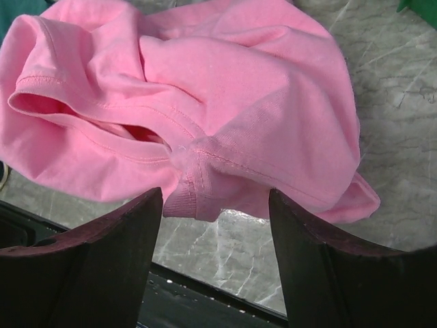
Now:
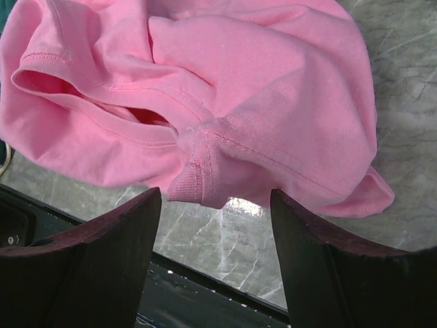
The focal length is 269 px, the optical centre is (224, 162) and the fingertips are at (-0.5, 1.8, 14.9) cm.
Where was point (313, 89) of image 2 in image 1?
[296, 106]
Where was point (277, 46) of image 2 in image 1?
[262, 67]
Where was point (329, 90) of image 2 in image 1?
[312, 105]
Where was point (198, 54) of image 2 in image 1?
[187, 73]
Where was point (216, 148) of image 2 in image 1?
[208, 165]
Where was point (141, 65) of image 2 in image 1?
[133, 84]
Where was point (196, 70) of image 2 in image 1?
[186, 88]
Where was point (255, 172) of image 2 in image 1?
[245, 185]
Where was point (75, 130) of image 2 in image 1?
[72, 148]
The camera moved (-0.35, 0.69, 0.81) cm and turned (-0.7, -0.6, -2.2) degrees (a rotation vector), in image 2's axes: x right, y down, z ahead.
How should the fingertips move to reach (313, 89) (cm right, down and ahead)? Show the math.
Match in image 1: (296, 106)
Lens distortion: small
Corrected for the turn = (296, 106) rotated by (0.7, 0.6, 2.2) degrees = (301, 105)
Disparity in y = 105 - 89 = 16 px
Pixels from centre = 105 - 162 = -57 px
Depth = (focal length · move down - pixels from centre · move ahead) / disparity = (269 · 0.69 - (-57) · 0.81) / 16 = (185.61 - (-46.17)) / 16 = 231.78 / 16 = 14.5 cm
Right of the camera = (x - centre x) · depth / focal length = (313 - 224) · 14.5 / 269 = 4.8 cm
Down from the camera = (y - centre y) · depth / focal length = (89 - 162) · 14.5 / 269 = -3.9 cm
Offset = (right, down, depth) - fingertips = (4.8, -3.9, 14.5) - (-0.5, 1.8, 14.9) = (5.3, -5.7, -0.4) cm
Between the fingers? no
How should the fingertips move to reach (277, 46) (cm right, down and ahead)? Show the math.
Match in image 1: (262, 67)
Lens distortion: small
Corrected for the turn = (262, 67) rotated by (0.7, 0.6, 2.2) degrees = (269, 65)
Disparity in y = 65 - 46 = 19 px
Pixels from centre = 65 - 162 = -97 px
Depth = (focal length · move down - pixels from centre · move ahead) / disparity = (269 · 0.69 - (-97) · 0.81) / 19 = (185.61 - (-78.57)) / 19 = 264.18 / 19 = 13.9 cm
Right of the camera = (x - centre x) · depth / focal length = (277 - 224) · 13.9 / 269 = 2.7 cm
Down from the camera = (y - centre y) · depth / focal length = (46 - 162) · 13.9 / 269 = -6.0 cm
Offset = (right, down, depth) - fingertips = (2.7, -6.0, 13.9) - (-0.5, 1.8, 14.9) = (3.2, -7.8, -1.0) cm
Between the fingers? no
